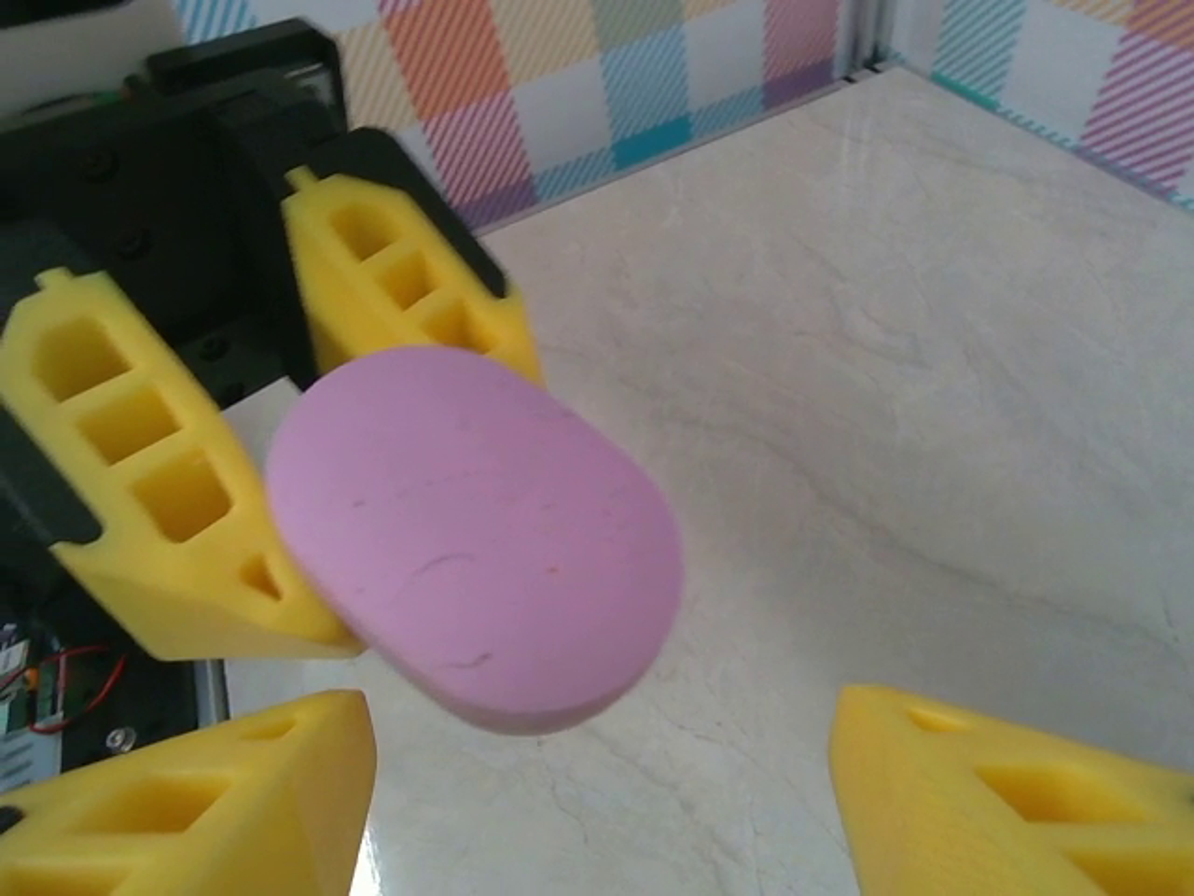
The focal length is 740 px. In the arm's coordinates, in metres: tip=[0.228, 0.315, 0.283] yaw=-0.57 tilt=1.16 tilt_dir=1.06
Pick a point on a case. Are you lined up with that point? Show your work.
Case: at (476, 542)
Going straight down, the gripper lands at: (600, 727)
Gap right in the picture ≈ -0.012 m
Gap up in the picture ≈ 0.016 m
Picture right, in the arm's axes = (cos(yaw), sin(yaw)) = (cos(-0.57), sin(-0.57)) = (0.842, -0.540)
Picture up, in the arm's axes = (-sin(yaw), cos(yaw)) = (0.540, 0.842)
Move = gap right * picture right + gap up * picture up = -0.012 * (0.842, -0.540) + 0.016 * (0.540, 0.842) = (-0.001, 0.020) m
Goal = tip + move = (0.228, 0.315) + (-0.001, 0.020) = (0.227, 0.335) m
Distance to move = sqrt((-0.001)^2 + 0.020^2) = 0.02002 m
Lined up (within 0.02 m)? 0.02002 >= 0.02, so no
